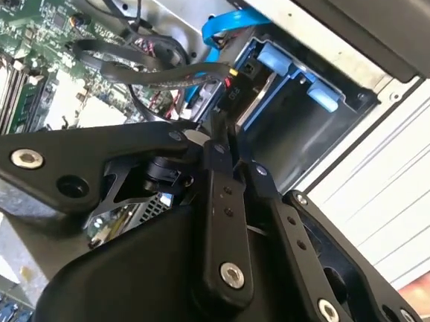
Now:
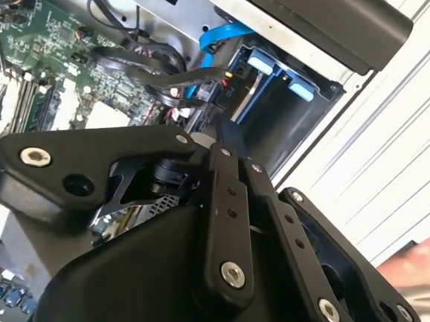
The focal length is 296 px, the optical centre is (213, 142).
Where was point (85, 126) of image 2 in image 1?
[78, 124]
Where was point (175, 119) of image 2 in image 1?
[174, 120]
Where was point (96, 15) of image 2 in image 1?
[93, 1]
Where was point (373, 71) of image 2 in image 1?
[418, 78]
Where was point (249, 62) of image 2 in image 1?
[260, 58]
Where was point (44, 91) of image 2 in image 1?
[34, 82]
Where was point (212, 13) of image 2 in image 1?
out of view
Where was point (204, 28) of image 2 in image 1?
[210, 17]
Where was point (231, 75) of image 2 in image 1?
[236, 73]
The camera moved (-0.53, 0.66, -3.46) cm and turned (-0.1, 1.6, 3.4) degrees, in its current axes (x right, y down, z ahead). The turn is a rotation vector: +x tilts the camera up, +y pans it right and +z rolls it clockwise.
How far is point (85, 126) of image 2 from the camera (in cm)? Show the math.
Same point in image 1: (78, 124)
Lens distortion: small
Without the rotation = (78, 124) rotated by (0.1, -1.6, -3.4) degrees = (67, 132)
Shift in x = 67 - 85 = -18 px
Pixels from centre = 67 - 213 = -146 px
Depth = (focal length * move right - pixels from centre * move ahead) / shift = (296 * (-0.53) - (-146) * (-3.46)) / (-18) = (-156.88 - 505.16) / (-18) = -662.04 / (-18) = 36.8 cm
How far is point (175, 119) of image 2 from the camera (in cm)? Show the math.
Same point in image 1: (174, 120)
Lens distortion: small
Without the rotation = (174, 120) rotated by (0.1, -1.6, -3.4) degrees = (164, 122)
Shift in x = 164 - 175 = -11 px
Pixels from centre = 164 - 213 = -49 px
Depth = (focal length * move right - pixels from centre * move ahead) / shift = (296 * (-0.53) - (-49) * (-3.46)) / (-11) = (-156.88 - 169.54) / (-11) = -326.42 / (-11) = 29.7 cm
